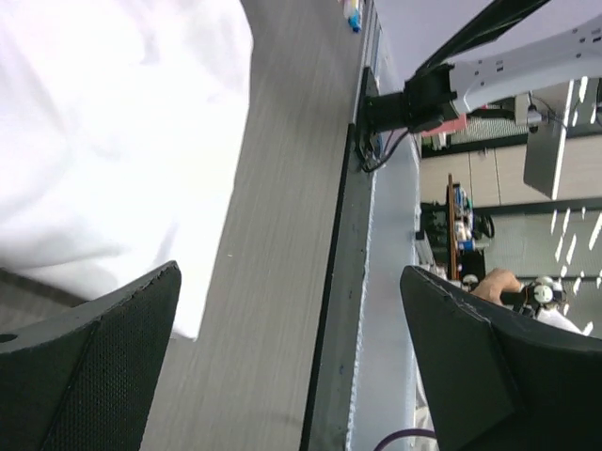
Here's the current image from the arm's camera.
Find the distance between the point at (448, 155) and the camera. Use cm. 412.0 cm
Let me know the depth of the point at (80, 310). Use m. 0.096 m
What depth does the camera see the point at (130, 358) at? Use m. 0.104 m
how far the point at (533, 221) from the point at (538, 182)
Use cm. 308.7 cm
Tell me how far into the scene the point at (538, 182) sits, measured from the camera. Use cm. 112.8 cm
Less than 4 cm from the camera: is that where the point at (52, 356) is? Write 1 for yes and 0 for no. 0
